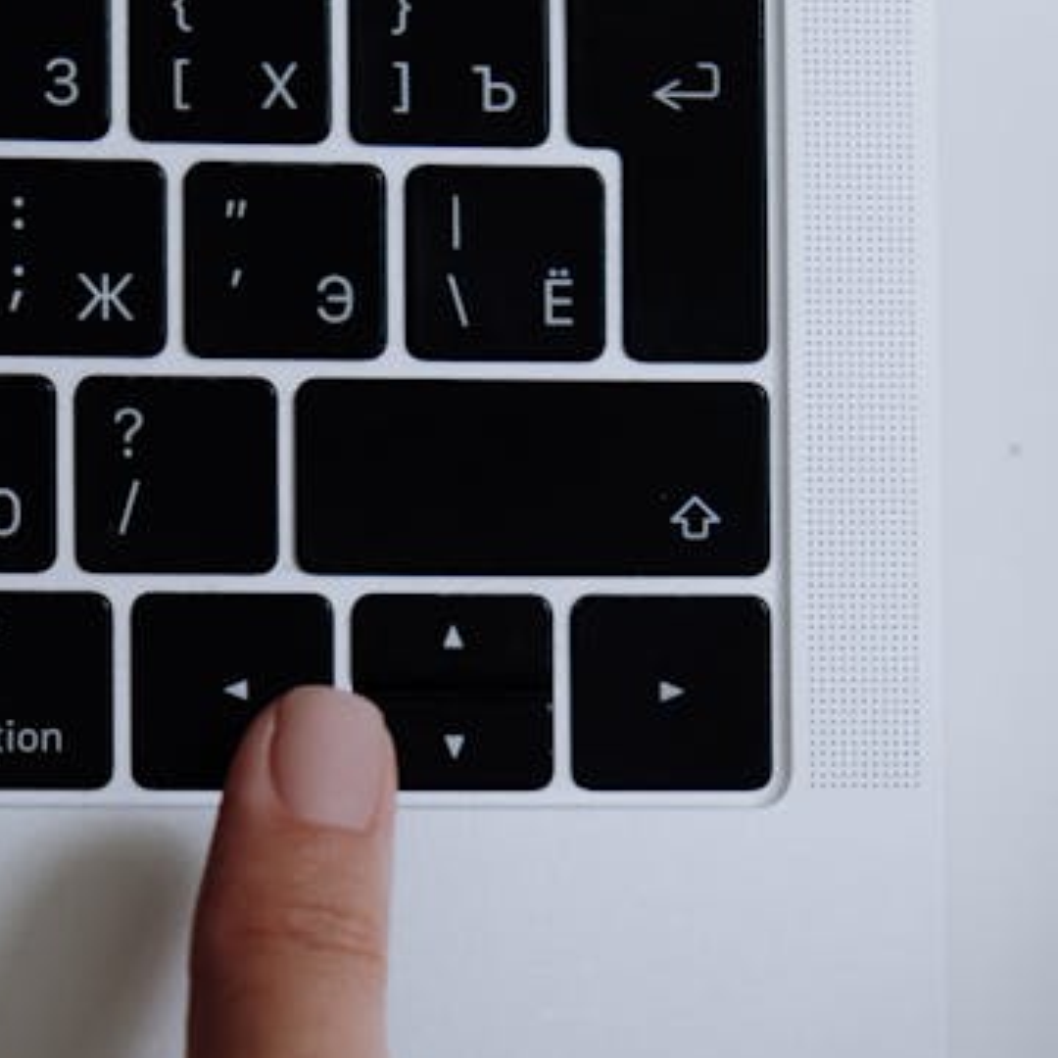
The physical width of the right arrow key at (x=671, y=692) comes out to 0.7 in.
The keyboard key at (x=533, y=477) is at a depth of 11.2 in.
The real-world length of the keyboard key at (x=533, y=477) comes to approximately 1.6 in.
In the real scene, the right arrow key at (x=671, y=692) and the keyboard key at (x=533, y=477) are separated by 0.9 in, point to point.
